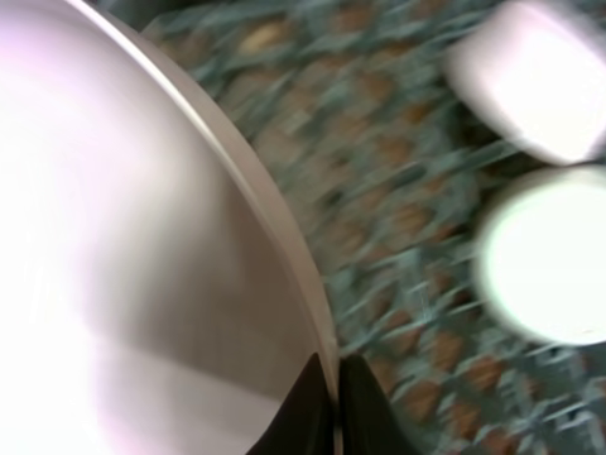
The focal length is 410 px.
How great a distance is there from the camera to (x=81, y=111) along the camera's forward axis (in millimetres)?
112

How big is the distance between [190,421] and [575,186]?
0.226m

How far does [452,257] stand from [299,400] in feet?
0.872

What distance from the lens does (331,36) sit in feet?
1.017

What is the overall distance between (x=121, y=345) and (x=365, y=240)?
20.4 cm

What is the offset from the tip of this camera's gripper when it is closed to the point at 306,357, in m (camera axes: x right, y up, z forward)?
(-0.007, 0.001, 0.012)

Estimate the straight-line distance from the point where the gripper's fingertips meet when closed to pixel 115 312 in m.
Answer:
0.077

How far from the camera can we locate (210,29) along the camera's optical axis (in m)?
0.296

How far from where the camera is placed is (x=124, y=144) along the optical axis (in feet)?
0.369

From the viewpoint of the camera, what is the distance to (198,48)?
297 millimetres

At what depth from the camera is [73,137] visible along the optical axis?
0.116m

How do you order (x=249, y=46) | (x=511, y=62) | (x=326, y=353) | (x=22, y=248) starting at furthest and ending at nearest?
(x=249, y=46)
(x=511, y=62)
(x=22, y=248)
(x=326, y=353)

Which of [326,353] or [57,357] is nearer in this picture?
[326,353]

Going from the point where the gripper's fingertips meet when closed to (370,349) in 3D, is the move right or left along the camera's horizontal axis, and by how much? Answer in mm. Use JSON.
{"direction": "right", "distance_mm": 43}

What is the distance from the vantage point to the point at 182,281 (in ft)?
0.400

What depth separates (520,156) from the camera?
0.941 ft

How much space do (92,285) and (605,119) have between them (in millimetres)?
278

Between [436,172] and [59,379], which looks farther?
[436,172]

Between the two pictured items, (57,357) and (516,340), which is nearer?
(57,357)

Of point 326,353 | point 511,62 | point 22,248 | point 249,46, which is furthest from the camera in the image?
point 249,46

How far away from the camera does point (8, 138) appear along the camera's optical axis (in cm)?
12.0

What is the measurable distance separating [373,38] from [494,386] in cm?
28.8

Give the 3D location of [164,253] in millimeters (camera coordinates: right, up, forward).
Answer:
(-39, -7, 121)

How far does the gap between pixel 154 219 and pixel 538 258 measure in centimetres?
21.4

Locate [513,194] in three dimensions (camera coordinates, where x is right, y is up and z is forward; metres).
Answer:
(0.134, 0.021, 0.249)

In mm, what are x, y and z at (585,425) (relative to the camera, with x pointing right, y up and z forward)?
(228, -160, 310)

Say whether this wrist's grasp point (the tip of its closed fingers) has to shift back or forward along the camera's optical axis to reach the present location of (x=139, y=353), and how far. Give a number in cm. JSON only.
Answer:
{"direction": "forward", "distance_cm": 4.0}
